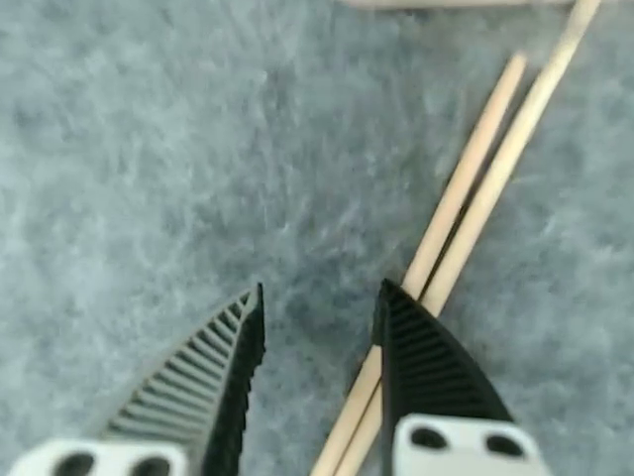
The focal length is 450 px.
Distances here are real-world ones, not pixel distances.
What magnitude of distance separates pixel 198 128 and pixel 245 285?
4.8 cm

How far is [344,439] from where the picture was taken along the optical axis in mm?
132

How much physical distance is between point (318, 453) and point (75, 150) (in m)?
0.114

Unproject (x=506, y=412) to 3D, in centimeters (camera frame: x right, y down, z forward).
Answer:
(3.5, 3.2, 8.3)

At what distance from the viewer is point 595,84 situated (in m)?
0.135

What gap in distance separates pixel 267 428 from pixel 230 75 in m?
0.105

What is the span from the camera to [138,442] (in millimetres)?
76

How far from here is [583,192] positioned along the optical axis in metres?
0.135

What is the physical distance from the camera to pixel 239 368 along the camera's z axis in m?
0.101

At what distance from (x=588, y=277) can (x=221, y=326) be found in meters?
0.109

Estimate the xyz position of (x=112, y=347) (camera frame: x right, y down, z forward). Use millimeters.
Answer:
(-60, 32, 132)

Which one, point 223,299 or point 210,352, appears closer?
point 210,352

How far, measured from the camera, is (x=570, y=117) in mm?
135

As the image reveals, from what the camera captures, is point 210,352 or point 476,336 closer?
point 210,352

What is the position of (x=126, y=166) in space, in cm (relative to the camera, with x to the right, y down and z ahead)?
(-5.6, -2.1, 13.1)

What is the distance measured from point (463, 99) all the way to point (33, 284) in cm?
13.8

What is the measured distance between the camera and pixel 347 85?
13.3cm

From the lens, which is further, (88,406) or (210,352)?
(88,406)

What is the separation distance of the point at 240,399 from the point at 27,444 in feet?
0.264

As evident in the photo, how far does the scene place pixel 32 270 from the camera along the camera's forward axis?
13.1 cm

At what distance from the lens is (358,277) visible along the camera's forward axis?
0.440 feet
